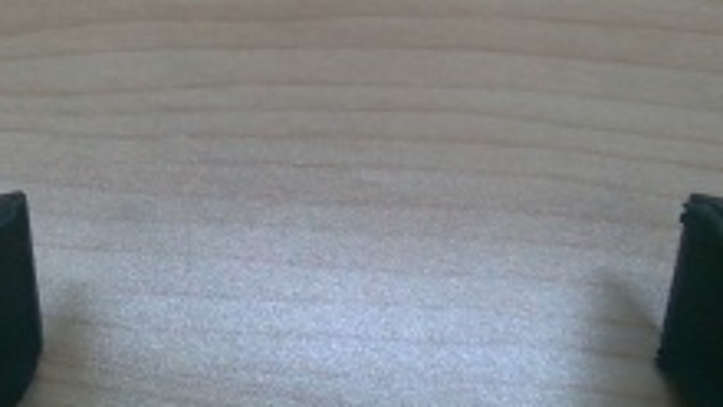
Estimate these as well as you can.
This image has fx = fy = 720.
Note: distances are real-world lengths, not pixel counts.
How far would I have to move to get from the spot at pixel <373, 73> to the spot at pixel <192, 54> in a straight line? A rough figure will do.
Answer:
Approximately 3cm
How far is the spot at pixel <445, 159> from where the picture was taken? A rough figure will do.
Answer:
Approximately 12cm
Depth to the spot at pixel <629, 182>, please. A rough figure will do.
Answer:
Approximately 12cm
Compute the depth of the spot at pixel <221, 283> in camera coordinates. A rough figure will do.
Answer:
Approximately 11cm
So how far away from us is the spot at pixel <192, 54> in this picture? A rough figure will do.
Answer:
Approximately 12cm
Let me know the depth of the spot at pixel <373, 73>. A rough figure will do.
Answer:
Approximately 12cm
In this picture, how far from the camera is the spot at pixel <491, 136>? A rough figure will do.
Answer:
Approximately 12cm
